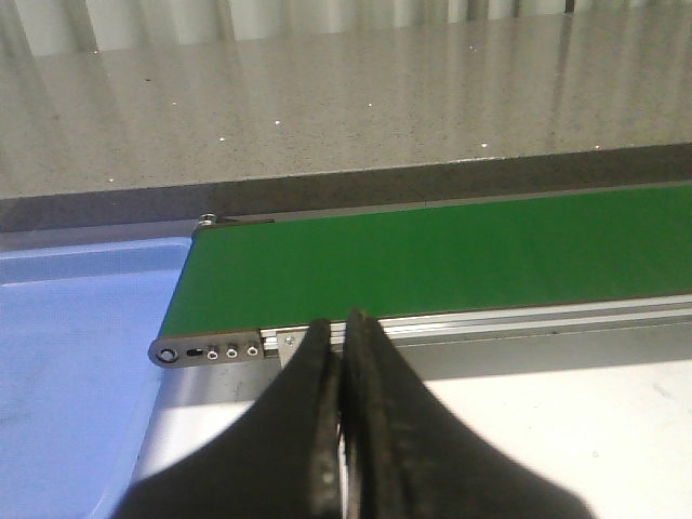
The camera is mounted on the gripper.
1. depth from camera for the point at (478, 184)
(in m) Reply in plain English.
The camera is separated from the point at (478, 184) by 0.55 m.
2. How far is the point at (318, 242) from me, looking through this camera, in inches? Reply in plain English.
From the viewpoint of this photo, the point at (318, 242) is 19 in away.
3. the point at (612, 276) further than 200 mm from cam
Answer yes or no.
Yes
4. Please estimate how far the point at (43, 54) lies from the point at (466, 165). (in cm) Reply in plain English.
The distance separating the point at (43, 54) and the point at (466, 165) is roughly 98 cm.
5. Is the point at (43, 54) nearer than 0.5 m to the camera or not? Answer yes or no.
No
